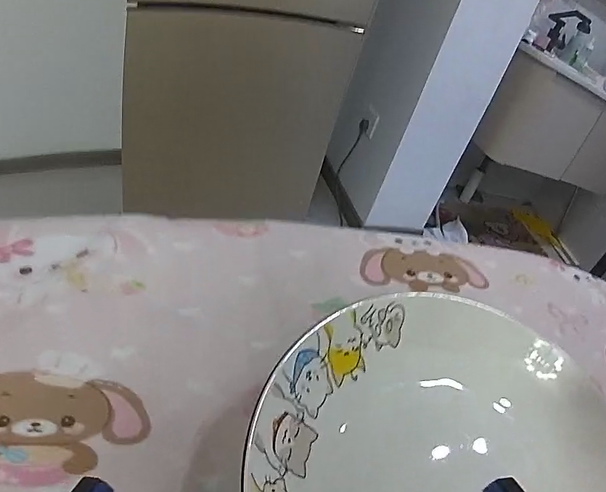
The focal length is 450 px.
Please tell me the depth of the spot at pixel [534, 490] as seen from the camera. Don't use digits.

Seven inches

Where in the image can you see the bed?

No bed in view

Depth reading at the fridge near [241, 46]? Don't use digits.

Thirty-six inches

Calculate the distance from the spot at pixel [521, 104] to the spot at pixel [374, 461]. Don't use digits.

Fifty-six inches

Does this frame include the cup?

Nope

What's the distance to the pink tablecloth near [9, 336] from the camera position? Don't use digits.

Seven inches

